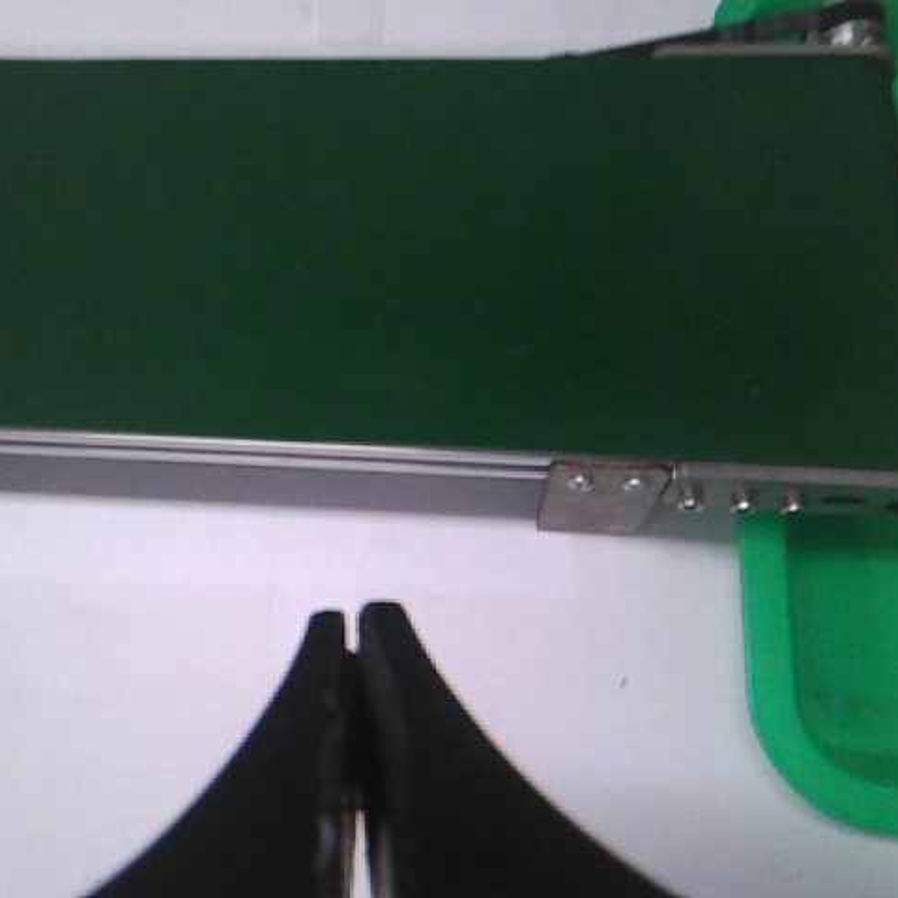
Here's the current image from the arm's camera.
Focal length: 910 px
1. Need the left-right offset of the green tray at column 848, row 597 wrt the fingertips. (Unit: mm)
163 to the right
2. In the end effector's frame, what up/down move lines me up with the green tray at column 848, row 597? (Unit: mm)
89 down
